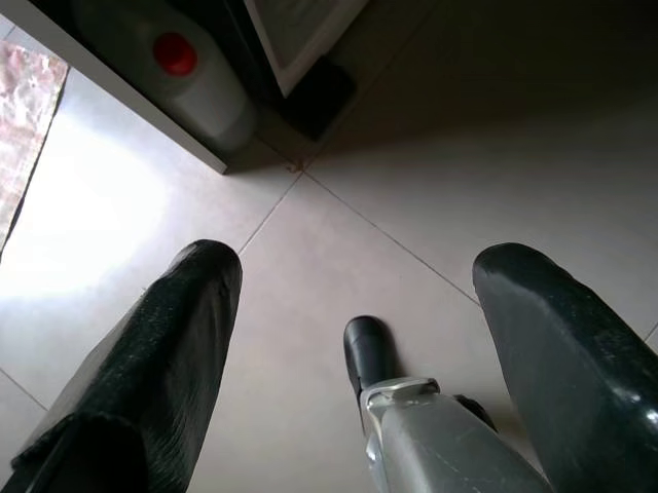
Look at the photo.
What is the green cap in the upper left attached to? The cap is red, not green; it's on a whitish container.
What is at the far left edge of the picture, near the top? It is part of a flat, reddish and pale patterned mat or cloth with a dark edge.
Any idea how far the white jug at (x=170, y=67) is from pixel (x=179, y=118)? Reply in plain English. I'd say 7.4 centimetres.
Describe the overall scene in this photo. The camera looks down at a pale tiled floor, with dark gripper fingers and a grey mechanical part reaching in from the bottom. At the upper left, a whitish container sits in the shadow beside a pale panel, and part of a patterned mat or cloth shows at the left edge. Bright light reflects off the floor on the left, while the upper right is in shadow.
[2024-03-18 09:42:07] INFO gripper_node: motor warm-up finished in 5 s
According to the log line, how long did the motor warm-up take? 5 s
